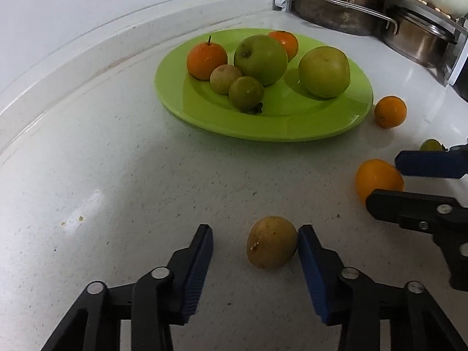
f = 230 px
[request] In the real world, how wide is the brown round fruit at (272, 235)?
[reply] Roughly 2.5 cm.
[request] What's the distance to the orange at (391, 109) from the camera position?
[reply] Roughly 17.9 cm.
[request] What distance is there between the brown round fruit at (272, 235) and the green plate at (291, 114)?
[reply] Roughly 11.4 cm.
